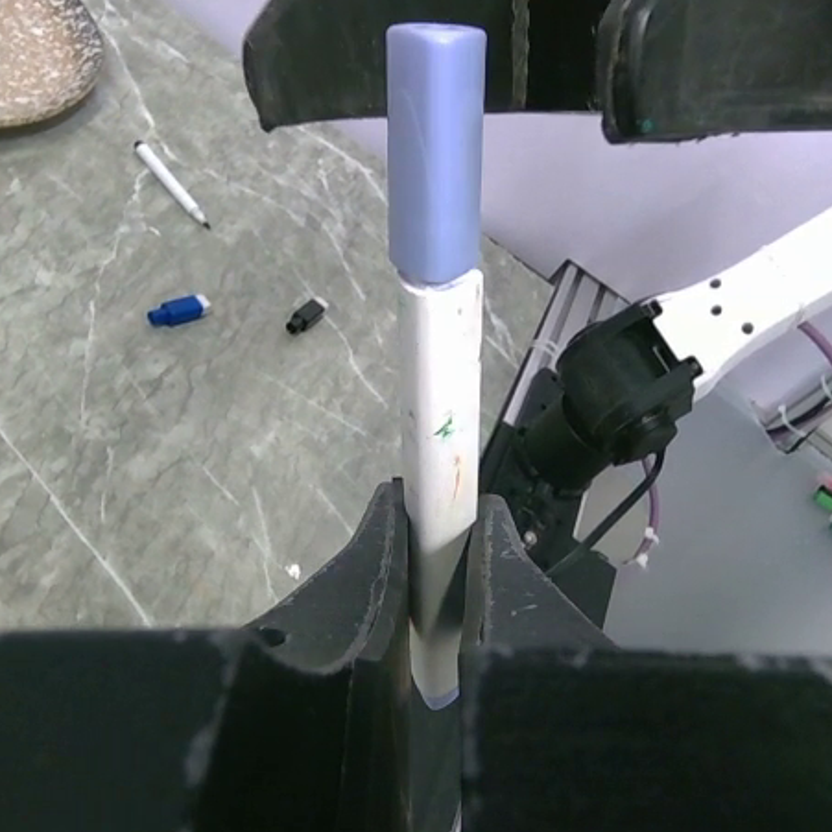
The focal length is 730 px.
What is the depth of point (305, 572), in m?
0.411
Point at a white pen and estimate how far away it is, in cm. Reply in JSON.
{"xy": [142, 150], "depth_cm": 52.8}
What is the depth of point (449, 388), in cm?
10.5
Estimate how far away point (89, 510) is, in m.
0.367
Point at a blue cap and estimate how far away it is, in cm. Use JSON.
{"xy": [434, 58], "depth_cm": 8.3}
